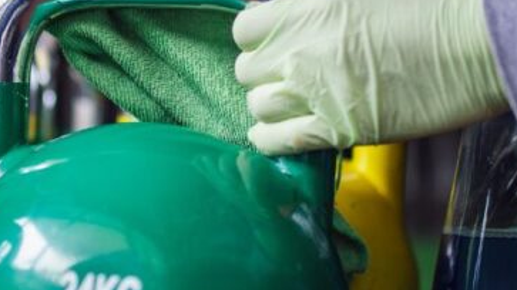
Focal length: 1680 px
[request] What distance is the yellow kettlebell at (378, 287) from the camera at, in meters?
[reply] 0.985 meters
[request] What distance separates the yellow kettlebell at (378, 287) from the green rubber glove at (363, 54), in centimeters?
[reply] 18.1 centimeters
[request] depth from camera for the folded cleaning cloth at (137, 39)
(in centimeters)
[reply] 93.6 centimeters
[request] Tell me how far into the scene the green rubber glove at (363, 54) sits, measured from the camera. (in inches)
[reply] 34.0 inches
